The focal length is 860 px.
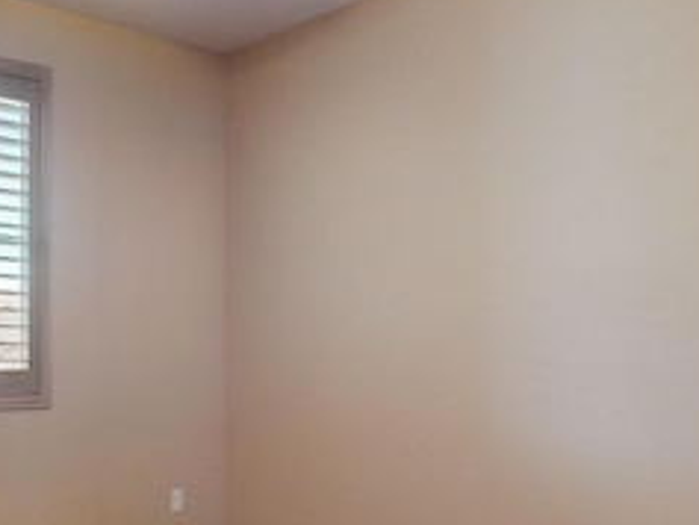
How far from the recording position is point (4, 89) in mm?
3454

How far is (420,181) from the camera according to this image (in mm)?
3636

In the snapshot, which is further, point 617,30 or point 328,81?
point 328,81

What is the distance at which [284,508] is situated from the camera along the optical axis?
401 centimetres

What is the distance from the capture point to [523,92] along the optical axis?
3377 millimetres

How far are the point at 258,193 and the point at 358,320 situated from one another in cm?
86

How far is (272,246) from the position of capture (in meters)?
4.14

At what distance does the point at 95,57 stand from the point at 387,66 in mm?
1281

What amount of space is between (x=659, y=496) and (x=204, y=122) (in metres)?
2.59

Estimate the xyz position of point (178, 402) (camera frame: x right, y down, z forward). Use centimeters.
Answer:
(-84, 68, 406)

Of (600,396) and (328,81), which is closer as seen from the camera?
(600,396)

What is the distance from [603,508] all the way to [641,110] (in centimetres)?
132

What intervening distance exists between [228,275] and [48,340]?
106 cm

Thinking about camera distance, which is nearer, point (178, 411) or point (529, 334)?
point (529, 334)

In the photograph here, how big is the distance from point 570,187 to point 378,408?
1161 mm

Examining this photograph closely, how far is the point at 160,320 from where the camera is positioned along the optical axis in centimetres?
401

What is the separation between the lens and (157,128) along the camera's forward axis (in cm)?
406

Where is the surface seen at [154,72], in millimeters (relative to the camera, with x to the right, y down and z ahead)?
(-940, -895, 4071)

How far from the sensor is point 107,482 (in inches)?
146

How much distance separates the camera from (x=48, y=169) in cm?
359

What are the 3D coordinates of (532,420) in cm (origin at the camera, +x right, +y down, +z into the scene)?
(62, 58, 326)
